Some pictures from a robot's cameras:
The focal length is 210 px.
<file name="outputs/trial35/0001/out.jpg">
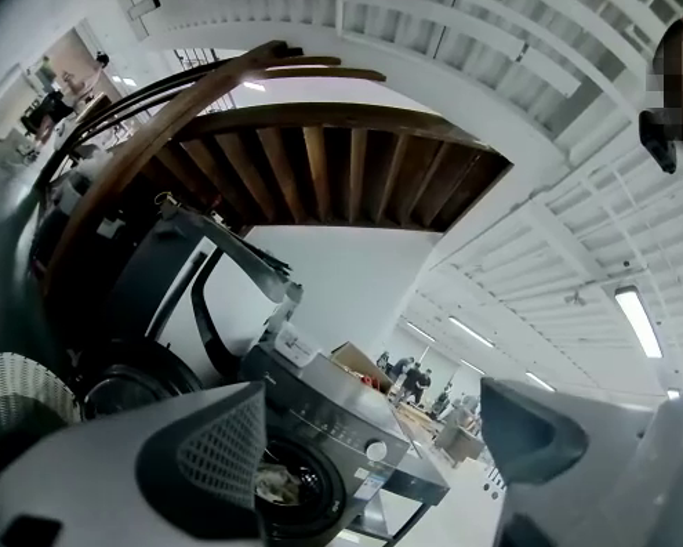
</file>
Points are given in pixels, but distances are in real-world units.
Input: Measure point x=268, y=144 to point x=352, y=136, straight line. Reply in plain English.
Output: Roughly 0.526 metres in a straight line.
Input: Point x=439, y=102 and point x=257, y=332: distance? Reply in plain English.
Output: I'd say 1.560 metres.
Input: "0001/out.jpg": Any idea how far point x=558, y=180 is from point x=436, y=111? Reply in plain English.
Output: Roughly 0.827 metres.
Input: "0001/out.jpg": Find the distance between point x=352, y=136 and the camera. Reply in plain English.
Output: Its depth is about 1.077 metres.
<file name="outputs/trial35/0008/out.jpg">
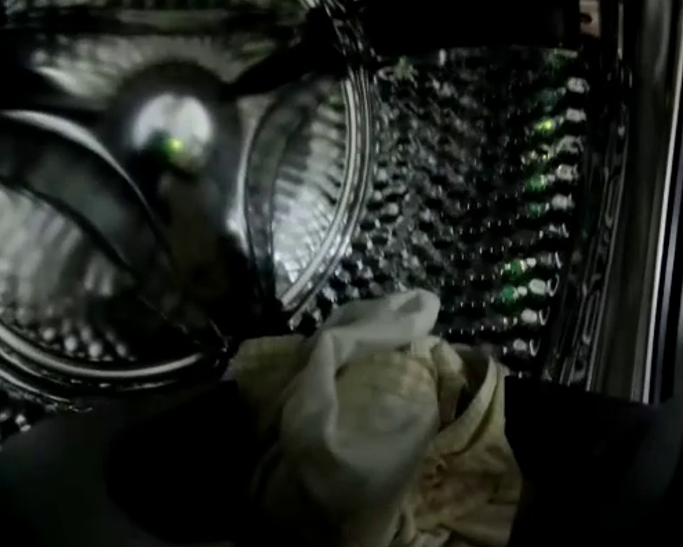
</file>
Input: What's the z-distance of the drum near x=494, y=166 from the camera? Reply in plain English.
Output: 0.178 metres.
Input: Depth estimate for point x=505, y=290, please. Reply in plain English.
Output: Point x=505, y=290 sits about 0.166 metres away.
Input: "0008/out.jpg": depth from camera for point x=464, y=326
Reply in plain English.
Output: 0.184 metres.
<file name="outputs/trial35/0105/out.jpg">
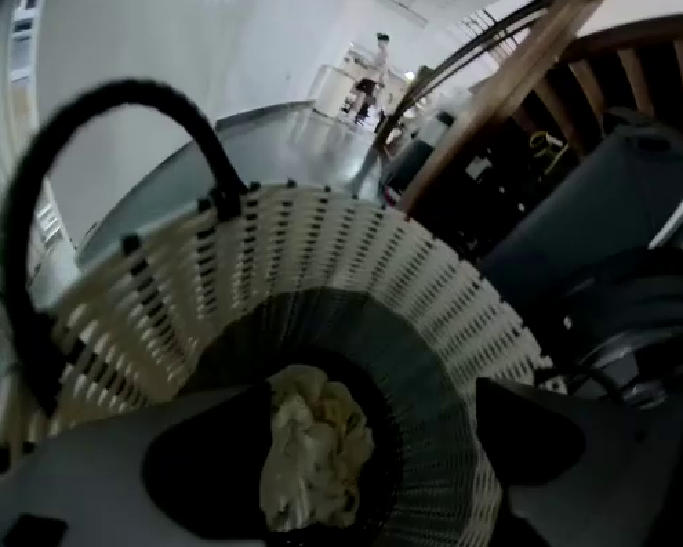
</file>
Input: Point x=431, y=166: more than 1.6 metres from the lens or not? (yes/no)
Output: No.
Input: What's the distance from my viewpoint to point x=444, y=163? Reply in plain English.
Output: I'd say 0.922 metres.
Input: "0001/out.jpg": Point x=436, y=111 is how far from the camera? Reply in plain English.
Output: It's about 0.996 metres away.
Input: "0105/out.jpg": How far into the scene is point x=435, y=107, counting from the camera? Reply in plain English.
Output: Around 1.124 metres.
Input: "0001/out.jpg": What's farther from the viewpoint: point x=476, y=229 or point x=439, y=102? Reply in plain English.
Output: The more distant is point x=476, y=229.
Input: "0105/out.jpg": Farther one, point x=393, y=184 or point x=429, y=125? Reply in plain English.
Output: Point x=393, y=184 is deeper.
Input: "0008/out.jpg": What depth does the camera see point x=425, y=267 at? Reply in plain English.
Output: I'd estimate 0.229 metres.
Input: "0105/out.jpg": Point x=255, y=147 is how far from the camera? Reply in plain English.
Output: Its depth is about 1.075 metres.
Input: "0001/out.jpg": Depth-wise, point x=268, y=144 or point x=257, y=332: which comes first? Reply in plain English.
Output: The nearer one is point x=257, y=332.
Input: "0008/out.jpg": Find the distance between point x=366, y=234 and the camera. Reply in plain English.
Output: 0.294 metres, roughly.
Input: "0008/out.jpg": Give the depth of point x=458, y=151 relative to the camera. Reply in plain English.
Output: Roughly 0.203 metres from the viewpoint.
